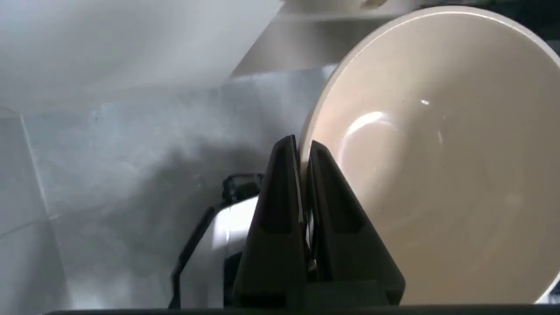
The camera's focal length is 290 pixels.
point <72, 192> vs point <94, 45> depth delta: 0.341 meters.
greater camera distance (point <441, 99>, point <150, 143>): Point <150, 143>.
point <241, 172> to point <524, 211> depth separation: 0.652 meters.
lens-to-point <418, 220> distance: 0.169 meters.
